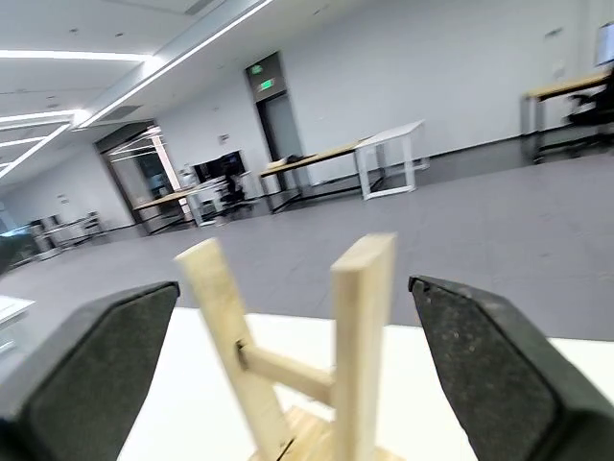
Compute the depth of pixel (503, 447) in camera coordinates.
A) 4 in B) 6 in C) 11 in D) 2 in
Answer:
D)
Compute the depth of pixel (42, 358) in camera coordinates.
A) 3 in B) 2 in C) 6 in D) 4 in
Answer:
B)
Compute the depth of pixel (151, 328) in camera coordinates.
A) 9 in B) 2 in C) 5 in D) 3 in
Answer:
D)
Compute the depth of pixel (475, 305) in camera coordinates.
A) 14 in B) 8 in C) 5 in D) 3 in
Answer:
D)
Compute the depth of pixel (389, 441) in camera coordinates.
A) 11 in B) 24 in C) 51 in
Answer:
A)
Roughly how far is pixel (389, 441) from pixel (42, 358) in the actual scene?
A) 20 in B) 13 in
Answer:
B)
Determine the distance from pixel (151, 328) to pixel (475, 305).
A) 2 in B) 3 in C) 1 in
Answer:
B)
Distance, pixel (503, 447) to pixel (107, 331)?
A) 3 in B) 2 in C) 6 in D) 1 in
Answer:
A)
